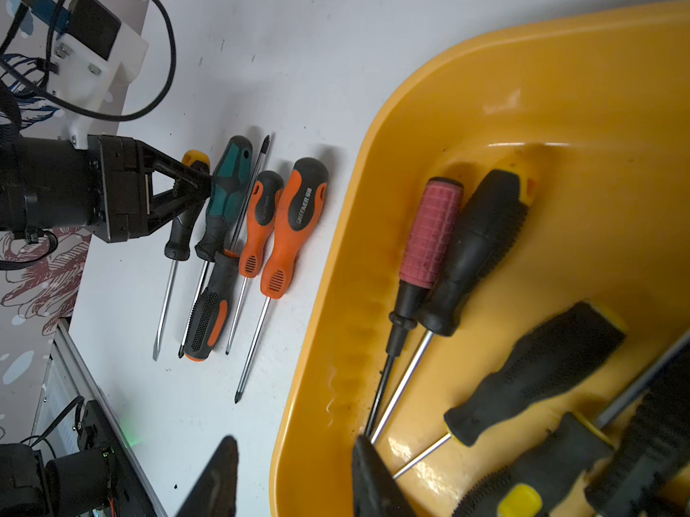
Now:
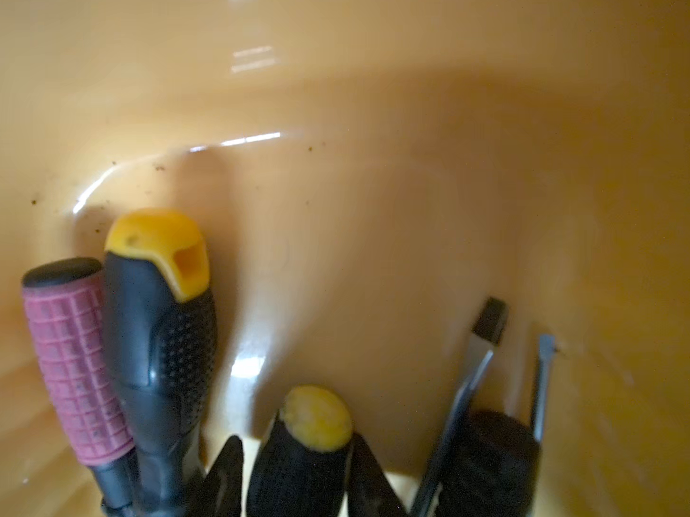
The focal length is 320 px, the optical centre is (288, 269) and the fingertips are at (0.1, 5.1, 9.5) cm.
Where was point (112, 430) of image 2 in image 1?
[431, 269]
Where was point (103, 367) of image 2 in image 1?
[449, 232]
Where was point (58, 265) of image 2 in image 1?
[448, 179]
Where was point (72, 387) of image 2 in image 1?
[430, 235]
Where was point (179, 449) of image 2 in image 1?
[467, 286]
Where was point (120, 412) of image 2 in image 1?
[443, 260]
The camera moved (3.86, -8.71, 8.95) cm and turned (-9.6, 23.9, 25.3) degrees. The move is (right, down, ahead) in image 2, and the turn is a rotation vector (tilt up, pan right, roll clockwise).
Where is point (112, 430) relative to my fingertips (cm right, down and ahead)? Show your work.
Same point in image 1: (431, 269)
Lens distortion: small
With the camera's turn undone = (431, 269) rotated by (9.6, -23.9, -25.3) degrees = (270, 188)
Shift in y = 188 - 430 = -242 px
Pixels from centre = 188 - 269 = -81 px
Depth = (focal length * move down - pixels from centre * move ahead) / shift = (320 * (-8.71) - (-81) * 8.95) / (-242) = (-2787.2 - (-724.95)) / (-242) = -2062.25 / (-242) = 8.5 cm
Right of the camera ~ -4.7 cm
Down from the camera ~ 4.0 cm
Offset = (right, down, depth) - fingertips = (-4.7, 4.0, 8.5) - (0.1, 5.1, 9.5) = (-4.8, -1.1, -1.0) cm
Is that point where the fingertips would close? maybe
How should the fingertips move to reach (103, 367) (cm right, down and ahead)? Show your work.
Same point in image 1: (449, 232)
Lens distortion: small
With the camera's turn undone = (449, 232) rotated by (9.6, -23.9, -25.3) degrees = (271, 149)
Shift in y = 149 - 367 = -218 px
Pixels from centre = 149 - 269 = -120 px
Depth = (focal length * move down - pixels from centre * move ahead) / shift = (320 * (-8.71) - (-120) * 8.95) / (-218) = (-2787.2 - (-1074)) / (-218) = -1713.2 / (-218) = 7.9 cm
Right of the camera = (x - centre x) * depth / focal length = (103 - 288) * 7.9 / 320 = -4.6 cm
Down from the camera = (y - centre y) * depth / focal length = (367 - 269) * 7.9 / 320 = 2.4 cm
Offset = (right, down, depth) - fingertips = (-4.6, 2.4, 7.9) - (0.1, 5.1, 9.5) = (-4.7, -2.7, -1.6) cm
Is that point where the fingertips would close? no
